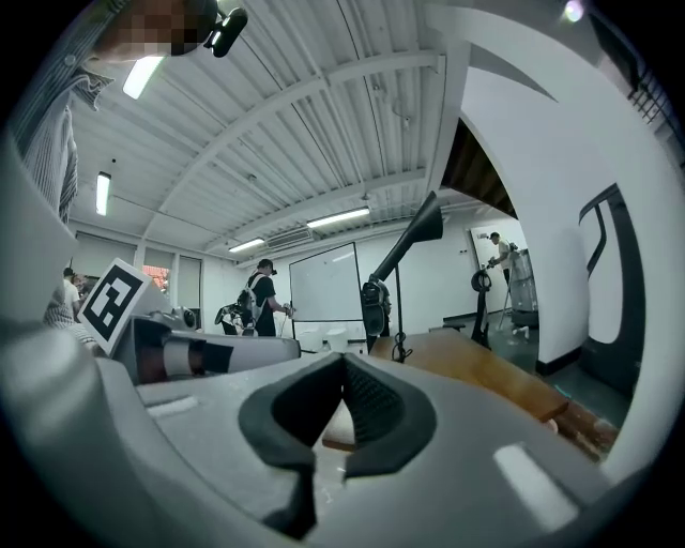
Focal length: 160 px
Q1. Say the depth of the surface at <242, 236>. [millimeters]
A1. Around 3322 mm.

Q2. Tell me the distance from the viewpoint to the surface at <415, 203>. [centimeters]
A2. Around 316.7 cm.

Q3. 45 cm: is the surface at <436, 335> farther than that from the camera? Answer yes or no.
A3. Yes.

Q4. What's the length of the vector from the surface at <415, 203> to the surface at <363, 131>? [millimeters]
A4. Around 2080 mm.

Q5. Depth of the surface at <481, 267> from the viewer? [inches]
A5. Around 124.1 in.

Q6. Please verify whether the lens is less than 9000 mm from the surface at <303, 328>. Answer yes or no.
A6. Yes.

